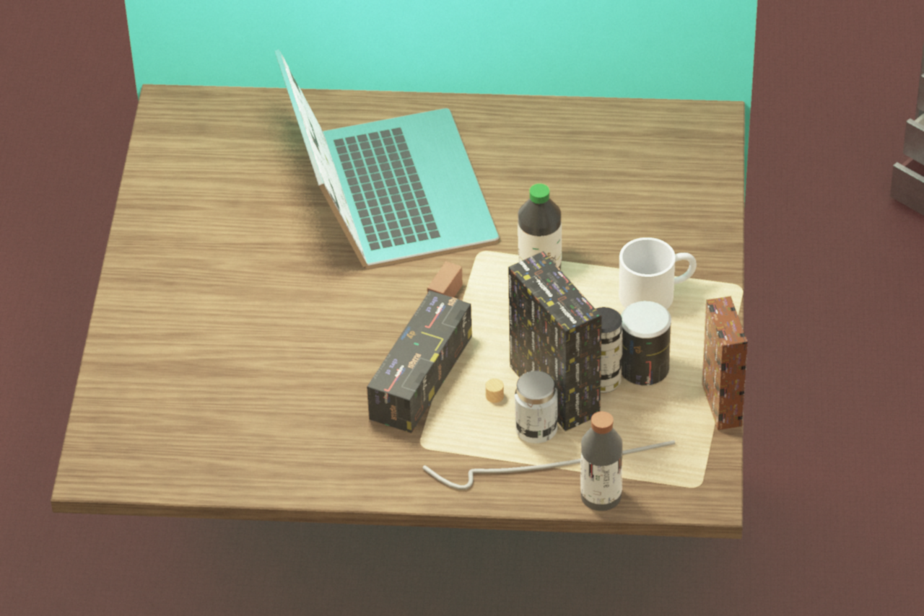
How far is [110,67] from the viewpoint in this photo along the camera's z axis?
6333 mm

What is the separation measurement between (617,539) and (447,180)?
0.980 metres

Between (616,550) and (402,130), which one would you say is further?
(616,550)

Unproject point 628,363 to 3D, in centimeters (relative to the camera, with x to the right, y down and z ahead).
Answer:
(24.3, 8.1, 435.3)

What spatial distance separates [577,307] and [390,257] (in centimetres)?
46.0

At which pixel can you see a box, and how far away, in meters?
(419, 361), 4.326 meters

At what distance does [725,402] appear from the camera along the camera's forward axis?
4.274 meters

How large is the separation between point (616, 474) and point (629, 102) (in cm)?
86.7

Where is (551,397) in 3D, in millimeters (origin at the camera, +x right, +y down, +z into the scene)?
(127, 128, 4246)

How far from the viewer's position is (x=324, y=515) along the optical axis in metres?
4.232

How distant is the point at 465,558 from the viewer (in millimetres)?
5358

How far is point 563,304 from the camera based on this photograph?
13.802ft

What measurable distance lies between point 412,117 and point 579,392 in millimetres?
712

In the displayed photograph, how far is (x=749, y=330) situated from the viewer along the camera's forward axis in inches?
226.08

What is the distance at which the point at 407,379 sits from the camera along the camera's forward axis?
4301 mm

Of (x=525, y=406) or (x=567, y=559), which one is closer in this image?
(x=525, y=406)

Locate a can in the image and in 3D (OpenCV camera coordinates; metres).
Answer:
(645, 343), at (0.265, 0.052, 4.310)

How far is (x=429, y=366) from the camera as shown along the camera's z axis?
14.170 ft

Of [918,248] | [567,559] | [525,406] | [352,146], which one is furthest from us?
[918,248]
